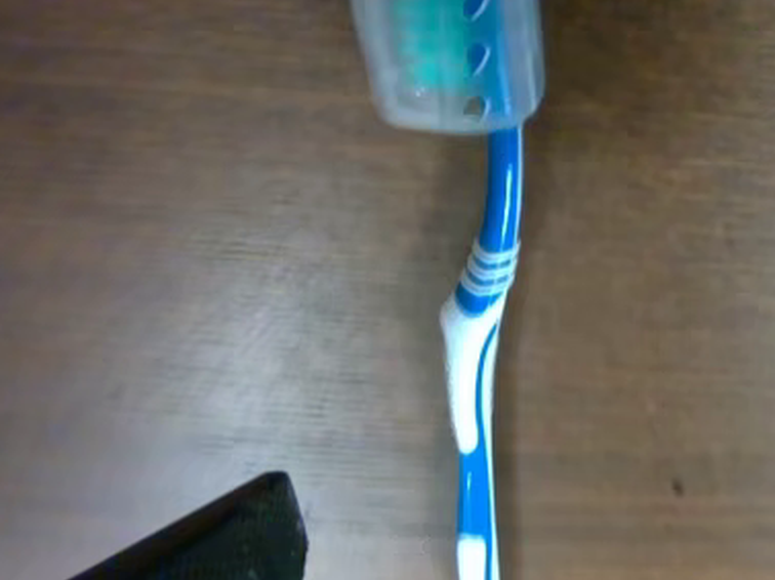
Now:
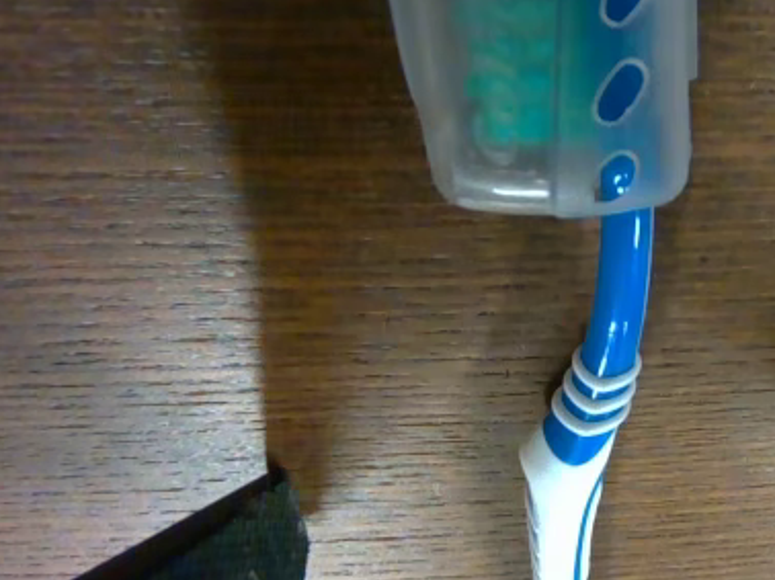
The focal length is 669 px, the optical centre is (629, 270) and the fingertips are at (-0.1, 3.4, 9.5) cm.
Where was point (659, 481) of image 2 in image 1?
[552, 356]
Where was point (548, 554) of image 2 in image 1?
[457, 389]
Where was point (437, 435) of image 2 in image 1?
[385, 301]
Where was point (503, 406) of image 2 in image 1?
[433, 282]
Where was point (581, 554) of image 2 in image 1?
[481, 388]
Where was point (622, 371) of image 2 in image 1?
[507, 247]
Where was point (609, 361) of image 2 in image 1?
[497, 239]
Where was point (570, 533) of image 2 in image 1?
[473, 369]
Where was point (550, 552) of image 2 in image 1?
[459, 387]
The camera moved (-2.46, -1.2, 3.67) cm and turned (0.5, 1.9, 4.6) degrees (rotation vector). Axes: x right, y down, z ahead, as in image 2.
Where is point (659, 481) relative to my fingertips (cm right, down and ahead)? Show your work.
Match in image 1: (552, 356)
Lens distortion: small
Corrected for the turn = (552, 356) rotated by (-0.5, -1.9, -4.6) degrees = (537, 369)
Disparity in x = 537 − 659 = -122 px
Pixels from centre = 537 − 629 = -92 px
Depth = (focal length × move right − pixels from centre × move ahead) ÷ disparity = (669 × (-2.46) − (-92) × 3.67) ÷ (-122) = (-1645.74 − (-337.64)) ÷ (-122) = -1308.1 ÷ (-122) = 10.7 cm
Right of the camera = (x − centre x) × depth ÷ focal length = (659 − 629) × 10.7 ÷ 669 = 0.5 cm
Down from the camera = (y − centre y) × depth ÷ focal length = (481 − 270) × 10.7 ÷ 669 = 3.4 cm
From the fingertips = (right, down, depth) − fingertips = (0.5, 3.4, 10.7) − (-0.1, 3.4, 9.5) = (0.6, 0.0, 1.2) cm
Between the fingers? maybe
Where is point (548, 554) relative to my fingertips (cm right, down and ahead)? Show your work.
Match in image 1: (457, 389)
Lens distortion: small
Corrected for the turn = (457, 389) rotated by (-0.5, -1.9, -4.6) degrees = (443, 411)
Disparity in y = 411 − 554 = -143 px
Pixels from centre = 411 − 270 = 141 px
Depth = (focal length × move down − pixels from centre × move ahead) ÷ disparity = (669 × (-1.2) − 141 × 3.67) ÷ (-143) = (-802.8 − 517.47) ÷ (-143) = -1320.27 ÷ (-143) = 9.2 cm
Right of the camera = (x − centre x) × depth ÷ focal length = (548 − 629) × 9.2 ÷ 669 = -1.1 cm
Down from the camera = (y − centre y) × depth ÷ focal length = (554 − 270) × 9.2 ÷ 669 = 3.9 cm
From the fingertips = (right, down, depth) − fingertips = (-1.1, 3.9, 9.2) − (-0.1, 3.4, 9.5) = (-1.0, 0.5, -0.3) cm
Between the fingers? yes
